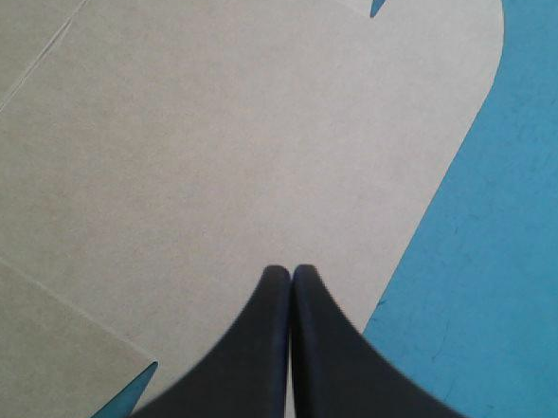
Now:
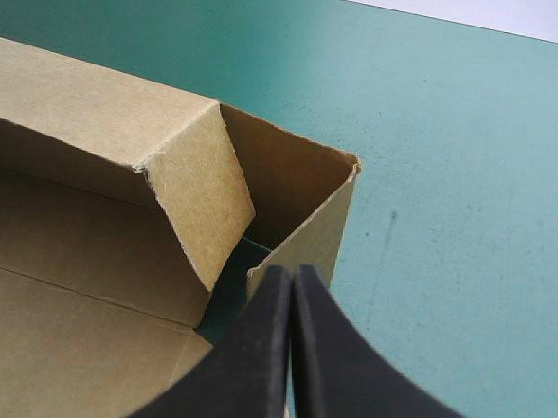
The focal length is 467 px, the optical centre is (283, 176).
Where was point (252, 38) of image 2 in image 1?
out of view
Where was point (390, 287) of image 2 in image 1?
[447, 166]
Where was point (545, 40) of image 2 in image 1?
out of view
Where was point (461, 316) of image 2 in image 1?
[532, 213]
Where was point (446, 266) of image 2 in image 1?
[525, 149]
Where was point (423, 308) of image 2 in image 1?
[484, 197]
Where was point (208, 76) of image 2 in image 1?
out of view
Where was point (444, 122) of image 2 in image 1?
out of view
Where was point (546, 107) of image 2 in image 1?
out of view
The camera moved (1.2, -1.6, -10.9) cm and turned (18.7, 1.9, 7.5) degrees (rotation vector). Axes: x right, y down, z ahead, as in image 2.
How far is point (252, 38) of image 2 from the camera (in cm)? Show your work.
Match in image 1: out of view, so can't triangulate
Estimated depth ≈ 64.4 cm
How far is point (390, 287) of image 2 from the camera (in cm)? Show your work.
Match in image 1: (447, 166)
Lens distortion: small
Without the rotation = (447, 166) rotated by (-18.7, -1.9, -7.5) degrees = (443, 300)
Disparity in x = 443 − 390 = 53 px
Pixels from centre = 443 − 283 = 160 px
Depth = (focal length × move right − pixels from centre × move ahead) / disparity = (467 × 1.2 − 160 × (-10.9)) / 53 = (560.4 − (-1744)) / 53 = 2304.4 / 53 = 43.5 cm
